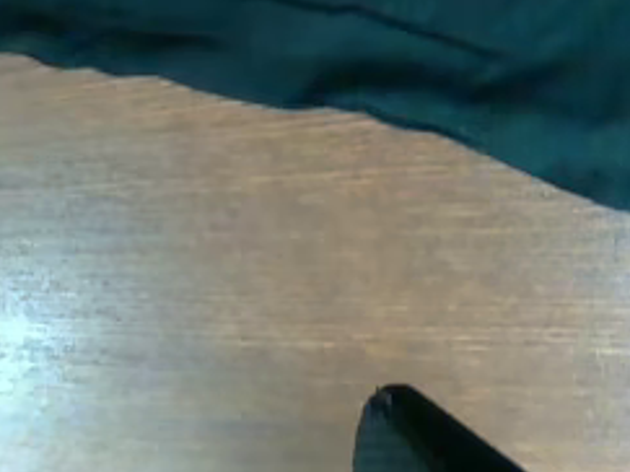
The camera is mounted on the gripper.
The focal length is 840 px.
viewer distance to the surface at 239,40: 9.6in.
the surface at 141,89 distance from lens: 10.2in.
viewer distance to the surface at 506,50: 9.2in.
